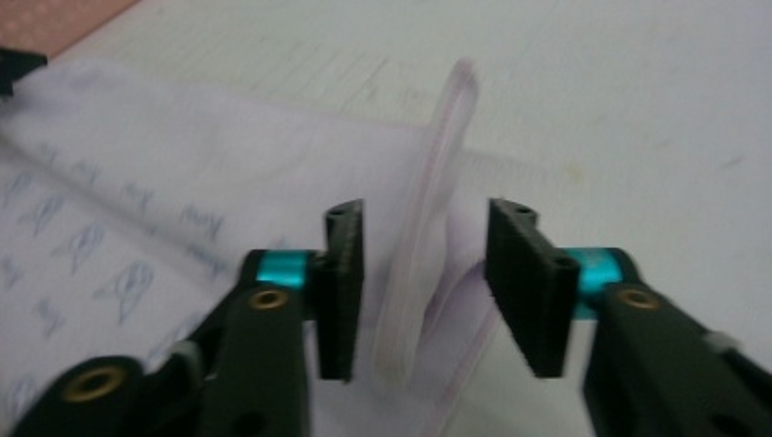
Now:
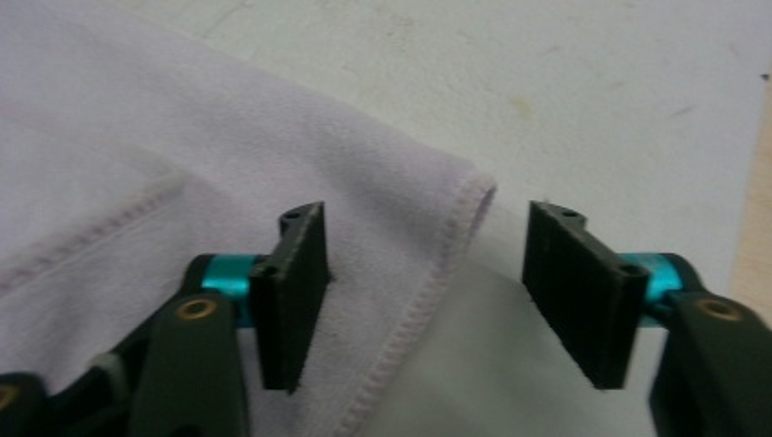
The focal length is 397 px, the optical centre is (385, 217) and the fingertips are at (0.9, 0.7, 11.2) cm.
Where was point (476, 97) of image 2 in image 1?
[532, 168]
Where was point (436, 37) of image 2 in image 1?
[496, 120]
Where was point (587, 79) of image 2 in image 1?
[634, 141]
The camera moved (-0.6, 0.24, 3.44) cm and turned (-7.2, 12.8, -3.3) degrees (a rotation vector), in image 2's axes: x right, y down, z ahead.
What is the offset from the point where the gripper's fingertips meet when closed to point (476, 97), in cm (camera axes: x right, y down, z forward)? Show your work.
Same point in image 1: (532, 168)
Lens distortion: small
Corrected for the turn = (532, 168) rotated by (7.2, -12.8, 3.3) degrees = (443, 126)
Shift in x = 443 - 476 = -33 px
Pixels from centre = 443 - 385 = 58 px
Depth = (focal length · move right - pixels from centre · move ahead) / shift = (397 · (-0.6) - 58 · 3.44) / (-33) = (-238.2 - 199.52) / (-33) = -437.72 / (-33) = 13.3 cm
Right of the camera = (x - centre x) · depth / focal length = (476 - 385) · 13.3 / 397 = 3.0 cm
Down from the camera = (y - centre y) · depth / focal length = (97 - 217) · 13.3 / 397 = -4.0 cm
Offset = (right, down, depth) - fingertips = (3.0, -4.0, 13.3) - (0.9, 0.7, 11.2) = (2.1, -4.7, 2.1) cm
If I closed now, would that point be between the fingertips? no
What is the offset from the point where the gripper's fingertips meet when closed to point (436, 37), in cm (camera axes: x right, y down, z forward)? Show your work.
Same point in image 1: (496, 120)
Lens distortion: small
Corrected for the turn = (496, 120) rotated by (7.2, -12.8, 3.3) degrees = (414, 74)
Shift in y = 74 - 37 = 37 px
Pixels from centre = 74 - 217 = -143 px
Depth = (focal length · move down - pixels from centre · move ahead) / shift = (397 · 0.24 - (-143) · 3.44) / 37 = (95.28 - (-491.92)) / 37 = 587.2 / 37 = 15.9 cm
Right of the camera = (x - centre x) · depth / focal length = (436 - 385) · 15.9 / 397 = 2.0 cm
Down from the camera = (y - centre y) · depth / focal length = (37 - 217) · 15.9 / 397 = -7.2 cm
Offset = (right, down, depth) - fingertips = (2.0, -7.2, 15.9) - (0.9, 0.7, 11.2) = (1.1, -7.9, 4.7) cm
If I closed now, would that point be between the fingertips? no
